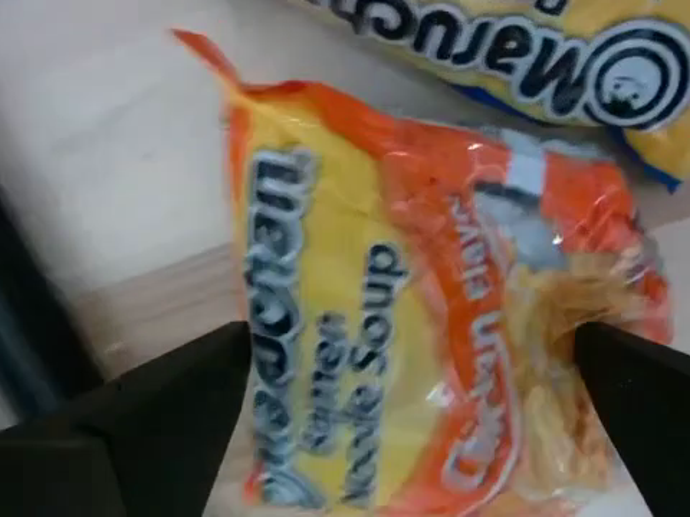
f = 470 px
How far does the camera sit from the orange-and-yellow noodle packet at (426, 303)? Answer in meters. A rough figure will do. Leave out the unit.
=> 0.10
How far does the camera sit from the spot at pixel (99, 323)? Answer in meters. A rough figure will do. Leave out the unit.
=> 0.16
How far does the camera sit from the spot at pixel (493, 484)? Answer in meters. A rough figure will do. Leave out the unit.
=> 0.10
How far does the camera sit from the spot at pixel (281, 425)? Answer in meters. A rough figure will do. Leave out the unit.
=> 0.11
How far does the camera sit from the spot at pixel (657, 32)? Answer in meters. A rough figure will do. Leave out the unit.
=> 0.09
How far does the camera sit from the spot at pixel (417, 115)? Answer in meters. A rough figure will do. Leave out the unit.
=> 0.13
